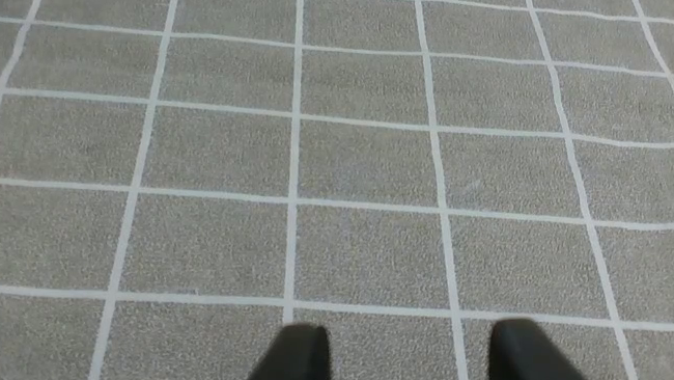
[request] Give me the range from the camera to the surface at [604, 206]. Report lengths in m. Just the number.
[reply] 0.267
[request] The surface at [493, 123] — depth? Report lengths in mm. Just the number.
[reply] 286
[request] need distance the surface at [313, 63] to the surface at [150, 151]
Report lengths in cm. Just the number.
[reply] 6.3
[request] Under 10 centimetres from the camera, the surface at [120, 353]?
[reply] Nope
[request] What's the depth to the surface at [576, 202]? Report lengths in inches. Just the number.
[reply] 10.5
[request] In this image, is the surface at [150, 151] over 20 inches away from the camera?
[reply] Nope
